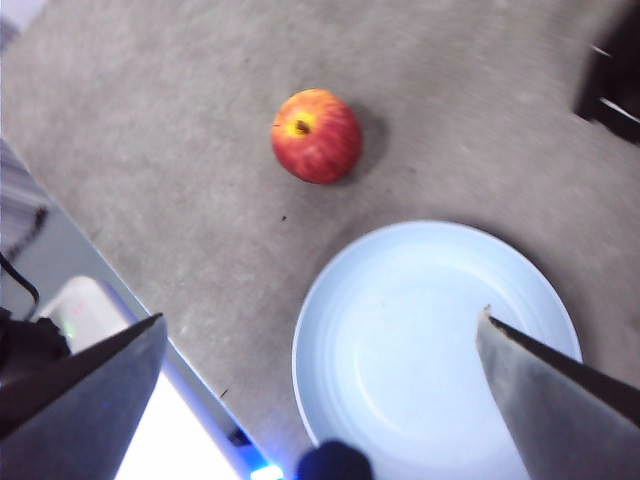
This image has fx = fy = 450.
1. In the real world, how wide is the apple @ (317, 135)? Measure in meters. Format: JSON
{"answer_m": 0.074}
